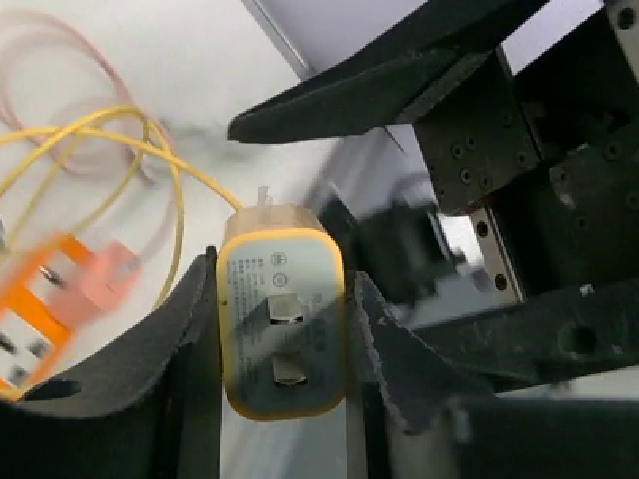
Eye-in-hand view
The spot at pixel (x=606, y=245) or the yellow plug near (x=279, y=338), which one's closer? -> yellow plug near (x=279, y=338)
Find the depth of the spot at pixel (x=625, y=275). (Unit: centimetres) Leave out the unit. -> 16.9
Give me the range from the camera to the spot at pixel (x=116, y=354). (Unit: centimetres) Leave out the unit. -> 9.1
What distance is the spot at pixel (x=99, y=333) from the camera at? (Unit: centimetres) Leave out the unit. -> 42.9
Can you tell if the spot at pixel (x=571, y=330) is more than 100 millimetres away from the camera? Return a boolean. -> True
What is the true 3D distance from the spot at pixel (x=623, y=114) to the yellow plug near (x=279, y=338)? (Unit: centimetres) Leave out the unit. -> 12.5
